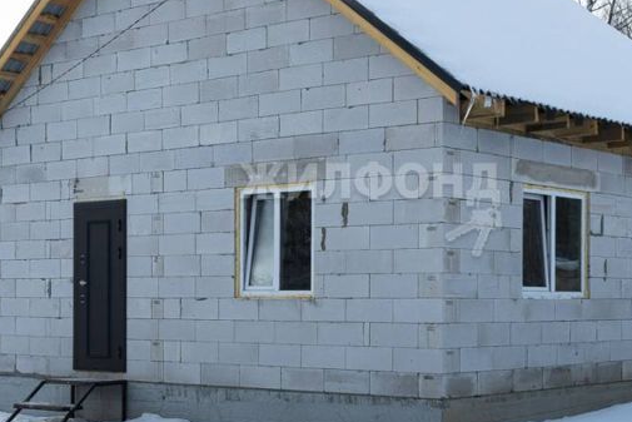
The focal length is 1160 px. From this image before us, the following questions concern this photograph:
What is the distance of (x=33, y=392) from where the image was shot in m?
12.7

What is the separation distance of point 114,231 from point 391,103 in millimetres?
3806

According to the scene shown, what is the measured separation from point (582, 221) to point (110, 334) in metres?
5.18

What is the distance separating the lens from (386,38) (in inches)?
394

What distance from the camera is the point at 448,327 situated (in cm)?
1001

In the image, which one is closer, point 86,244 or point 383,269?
point 383,269

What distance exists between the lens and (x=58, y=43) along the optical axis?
1337 centimetres

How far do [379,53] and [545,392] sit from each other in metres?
3.68

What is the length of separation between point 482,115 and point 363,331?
222cm

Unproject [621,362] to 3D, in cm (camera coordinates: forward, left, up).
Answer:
(1232, -329, -163)

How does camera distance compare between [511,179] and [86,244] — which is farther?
[86,244]

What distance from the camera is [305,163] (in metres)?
11.0

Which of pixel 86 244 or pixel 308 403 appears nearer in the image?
pixel 308 403

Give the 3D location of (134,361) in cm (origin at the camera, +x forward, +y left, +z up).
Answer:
(1239, 192, -159)

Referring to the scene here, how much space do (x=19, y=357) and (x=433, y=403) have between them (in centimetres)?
567

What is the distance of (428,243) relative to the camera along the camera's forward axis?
1005 cm

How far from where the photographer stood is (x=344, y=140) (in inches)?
423

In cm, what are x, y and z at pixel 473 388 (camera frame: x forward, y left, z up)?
(1031, -141, -159)

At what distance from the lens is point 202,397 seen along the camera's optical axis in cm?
1173

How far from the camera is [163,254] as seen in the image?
12144mm

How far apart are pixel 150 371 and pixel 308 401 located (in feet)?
7.01
